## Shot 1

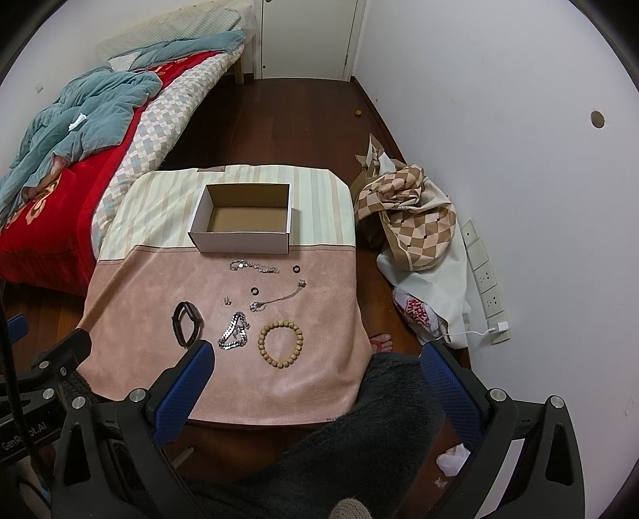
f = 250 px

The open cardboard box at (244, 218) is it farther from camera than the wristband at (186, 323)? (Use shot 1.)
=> Yep
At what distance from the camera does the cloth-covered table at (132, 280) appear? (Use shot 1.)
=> I'd estimate 39.8 cm.
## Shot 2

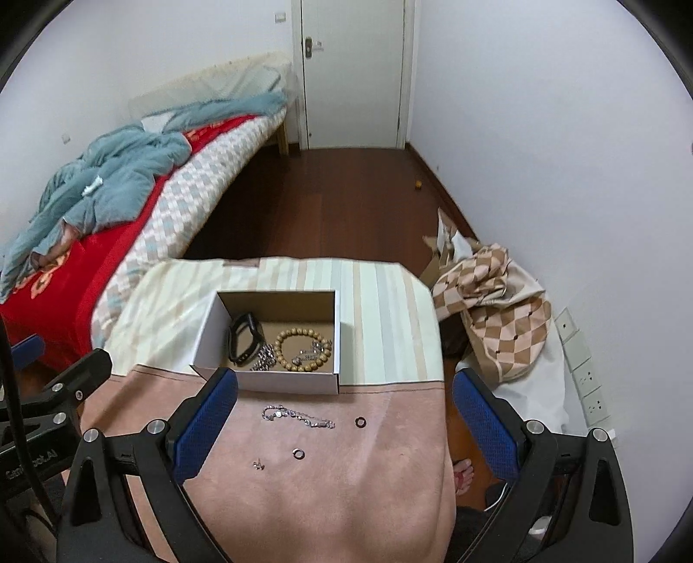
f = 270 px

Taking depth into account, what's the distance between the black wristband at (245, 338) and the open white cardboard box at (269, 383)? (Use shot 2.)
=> Estimated: 10.7 cm.
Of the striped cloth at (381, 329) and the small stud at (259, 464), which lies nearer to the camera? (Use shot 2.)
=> The small stud is nearer the lens.
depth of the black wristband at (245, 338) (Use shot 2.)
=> I'd say 38.3 cm.
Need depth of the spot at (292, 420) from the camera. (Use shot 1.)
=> Roughly 33.3 cm.
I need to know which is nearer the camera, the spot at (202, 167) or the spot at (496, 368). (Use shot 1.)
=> The closer one is the spot at (496, 368).
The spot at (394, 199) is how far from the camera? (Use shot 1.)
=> Estimated at 81.8 cm.
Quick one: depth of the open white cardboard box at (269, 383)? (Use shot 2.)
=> Roughly 30.4 cm from the viewpoint.
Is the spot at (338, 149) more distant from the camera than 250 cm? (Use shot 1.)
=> Nope
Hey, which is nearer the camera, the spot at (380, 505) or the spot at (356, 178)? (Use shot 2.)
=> The spot at (380, 505) sits closer.
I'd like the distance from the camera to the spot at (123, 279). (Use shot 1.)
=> 38.8 cm.
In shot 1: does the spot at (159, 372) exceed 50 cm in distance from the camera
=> Nope
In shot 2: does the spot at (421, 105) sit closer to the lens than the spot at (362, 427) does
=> Nope
